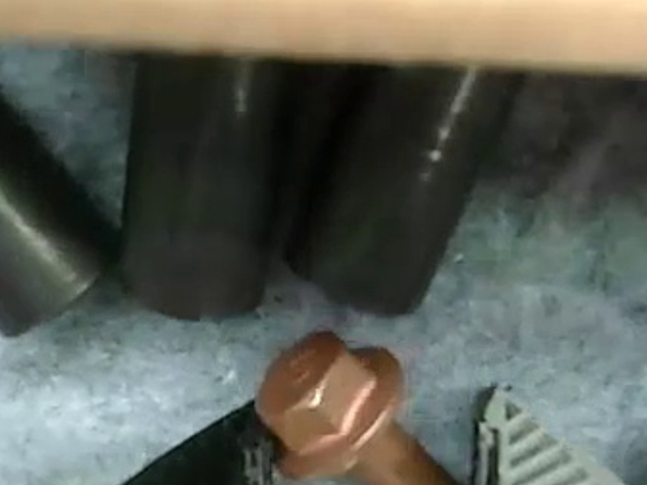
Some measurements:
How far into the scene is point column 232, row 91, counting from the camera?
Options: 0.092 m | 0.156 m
0.092 m

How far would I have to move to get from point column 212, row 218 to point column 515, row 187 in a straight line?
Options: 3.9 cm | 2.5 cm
3.9 cm

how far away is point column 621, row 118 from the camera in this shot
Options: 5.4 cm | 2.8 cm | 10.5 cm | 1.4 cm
10.5 cm

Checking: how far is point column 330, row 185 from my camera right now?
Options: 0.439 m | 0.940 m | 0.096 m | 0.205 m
0.096 m

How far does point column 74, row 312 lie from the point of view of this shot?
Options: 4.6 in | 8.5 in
4.6 in

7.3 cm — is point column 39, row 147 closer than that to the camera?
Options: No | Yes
No

